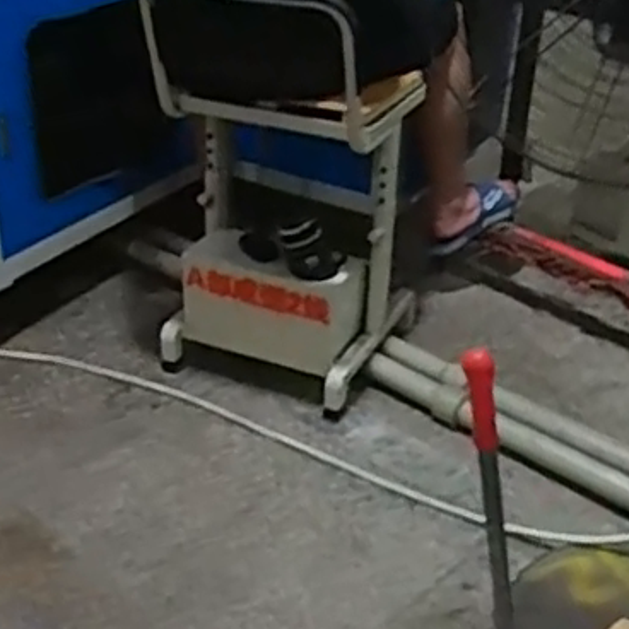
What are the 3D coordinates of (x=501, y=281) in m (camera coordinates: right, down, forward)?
(0.445, -0.079, 2.290)

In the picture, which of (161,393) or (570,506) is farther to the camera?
(161,393)

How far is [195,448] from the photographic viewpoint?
5.757 ft

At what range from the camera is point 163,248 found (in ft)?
7.23

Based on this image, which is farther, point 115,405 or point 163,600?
point 115,405

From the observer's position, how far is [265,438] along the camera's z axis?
5.801ft

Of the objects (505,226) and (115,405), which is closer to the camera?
(115,405)

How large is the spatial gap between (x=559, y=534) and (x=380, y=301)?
1.913ft

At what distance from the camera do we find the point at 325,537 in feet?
5.05

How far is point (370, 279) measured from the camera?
183.1 cm

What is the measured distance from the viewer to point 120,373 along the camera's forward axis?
77.50 inches

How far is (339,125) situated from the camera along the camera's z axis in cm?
156.8

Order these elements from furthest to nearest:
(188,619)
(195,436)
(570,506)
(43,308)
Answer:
(43,308), (195,436), (570,506), (188,619)

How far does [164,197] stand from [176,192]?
1.56 inches

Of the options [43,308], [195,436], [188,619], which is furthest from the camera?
[43,308]

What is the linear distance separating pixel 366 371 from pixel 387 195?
1.183ft

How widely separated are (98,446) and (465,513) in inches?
27.04

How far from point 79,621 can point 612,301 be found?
4.291 feet

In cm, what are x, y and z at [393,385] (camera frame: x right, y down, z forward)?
(15.4, 13.7, 186.8)

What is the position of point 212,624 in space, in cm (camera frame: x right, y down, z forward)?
(-14.7, 44.9, 139.7)

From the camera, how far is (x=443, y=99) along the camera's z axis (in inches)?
71.49

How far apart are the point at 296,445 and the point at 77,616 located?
505 millimetres

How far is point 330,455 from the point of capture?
1737 mm
